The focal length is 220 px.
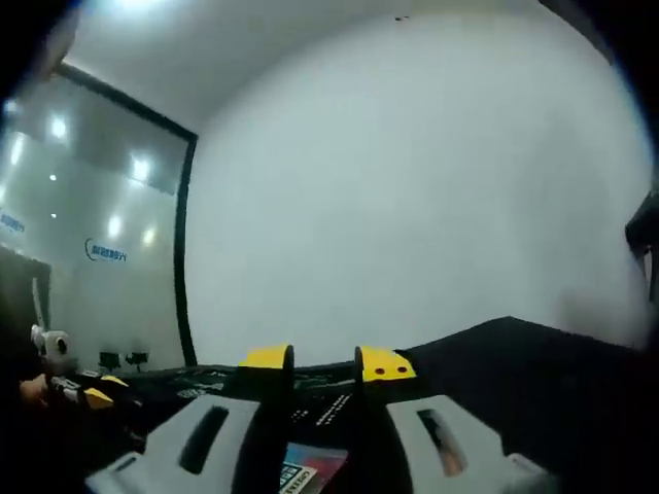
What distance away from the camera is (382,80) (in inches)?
26.21

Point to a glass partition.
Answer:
[94,237]

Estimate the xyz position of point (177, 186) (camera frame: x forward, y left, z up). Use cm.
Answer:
(106.0, 92.3, 37.3)

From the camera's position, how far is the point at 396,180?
584 mm

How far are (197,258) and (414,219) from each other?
95.0 centimetres

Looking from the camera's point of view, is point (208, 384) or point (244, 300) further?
point (244, 300)

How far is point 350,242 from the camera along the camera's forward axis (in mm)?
614

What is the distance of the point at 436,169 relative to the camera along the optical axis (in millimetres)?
536

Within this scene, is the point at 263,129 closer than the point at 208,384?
No

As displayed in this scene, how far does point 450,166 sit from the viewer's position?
517 mm

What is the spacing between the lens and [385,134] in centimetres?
62.3

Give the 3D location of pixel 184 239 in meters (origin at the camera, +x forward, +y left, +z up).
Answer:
(1.001, 0.784, 0.046)

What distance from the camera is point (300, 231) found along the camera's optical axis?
2.271 ft

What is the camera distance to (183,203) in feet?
3.467

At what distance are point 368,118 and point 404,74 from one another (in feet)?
0.968

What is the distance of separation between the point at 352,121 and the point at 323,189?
0.285 metres

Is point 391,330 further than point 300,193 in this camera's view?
No

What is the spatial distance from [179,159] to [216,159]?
1.276 feet
